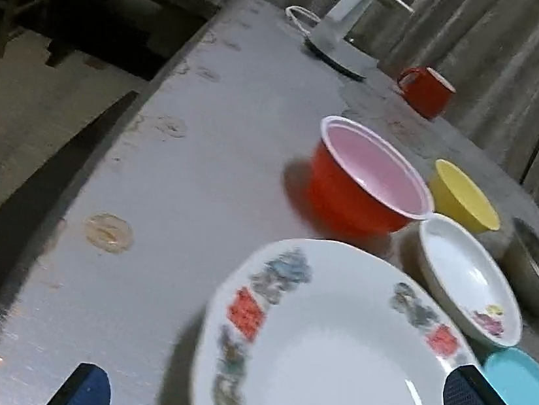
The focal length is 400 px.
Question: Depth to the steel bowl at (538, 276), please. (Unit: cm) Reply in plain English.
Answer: Approximately 41.6 centimeters.

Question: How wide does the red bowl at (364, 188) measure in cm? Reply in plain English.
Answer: About 8.9 centimeters across.

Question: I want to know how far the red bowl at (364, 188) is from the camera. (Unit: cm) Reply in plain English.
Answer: 27.8 centimeters, roughly.

